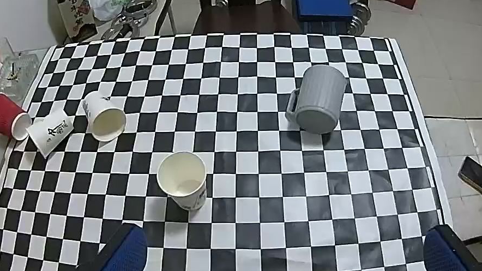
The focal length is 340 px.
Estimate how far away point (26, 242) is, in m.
0.422
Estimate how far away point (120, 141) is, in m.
0.545
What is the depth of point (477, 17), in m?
2.030
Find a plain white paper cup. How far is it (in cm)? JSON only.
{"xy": [182, 170], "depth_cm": 45.2}
